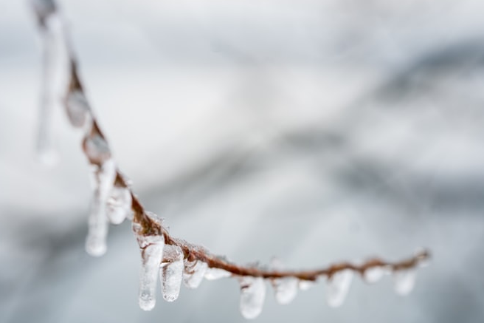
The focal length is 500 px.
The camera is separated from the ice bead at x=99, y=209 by 12 centimeters.
